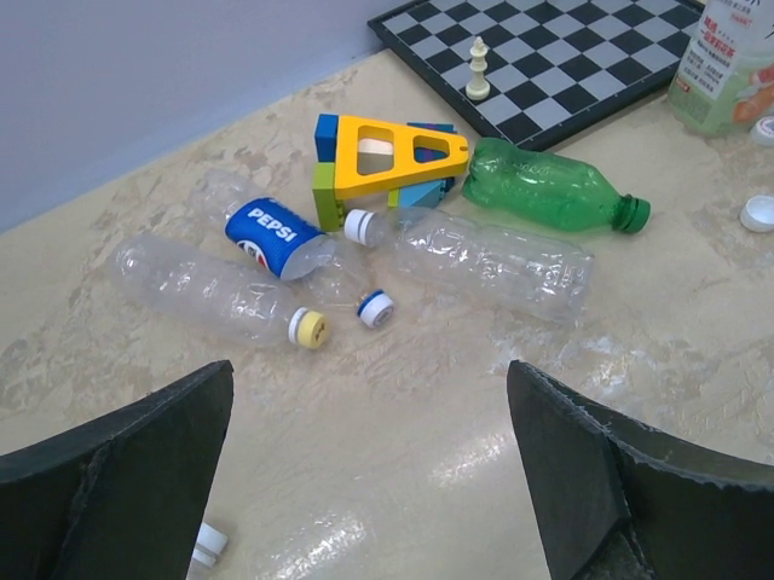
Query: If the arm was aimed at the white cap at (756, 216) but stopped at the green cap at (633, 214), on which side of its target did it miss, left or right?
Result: Left.
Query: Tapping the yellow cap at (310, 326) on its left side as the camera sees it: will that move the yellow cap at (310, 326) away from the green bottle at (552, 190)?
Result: No.
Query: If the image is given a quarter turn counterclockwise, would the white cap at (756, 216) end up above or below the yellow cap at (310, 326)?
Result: Above.
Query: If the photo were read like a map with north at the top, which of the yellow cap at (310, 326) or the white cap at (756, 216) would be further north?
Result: The white cap.
